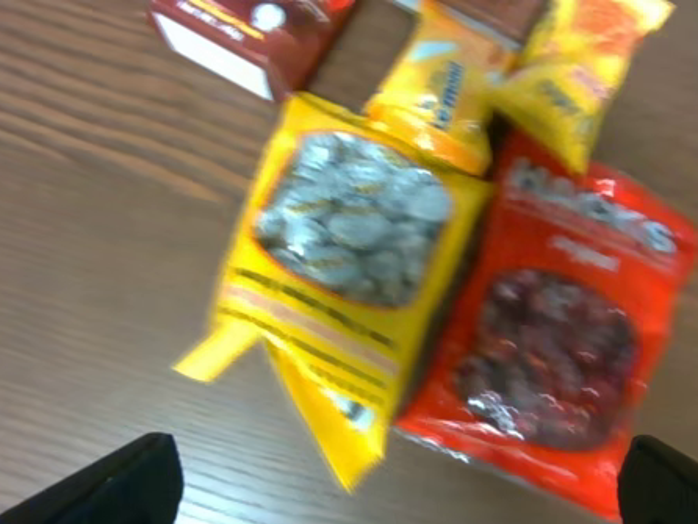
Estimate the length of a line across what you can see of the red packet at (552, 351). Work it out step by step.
Real span ≈ 16.0 cm
Opposite edges: (507, 471), (621, 175)
Span in the image = √((621 - 507)² + (471 - 175)²) = 317 px
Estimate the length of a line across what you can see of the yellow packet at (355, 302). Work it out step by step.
Real span ≈ 8.9 cm
Opposite edges: (230, 250), (424, 331)
Span in the image = √((424 - 230)² + (331 - 250)²) = 210 px
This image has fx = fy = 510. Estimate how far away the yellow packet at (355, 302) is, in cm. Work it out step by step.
Distance from the camera = focal length · real span / span in the image = 510 · 8.9 / 210 = 21.6 cm
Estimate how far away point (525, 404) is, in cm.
22.7
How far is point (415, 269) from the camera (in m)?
0.226
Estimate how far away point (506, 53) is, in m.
0.253
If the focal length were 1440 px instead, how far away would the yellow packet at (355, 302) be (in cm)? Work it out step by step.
Distance from the camera = focal length · real span / span in the image = 1440 · 8.9 / 210 = 61.0 cm
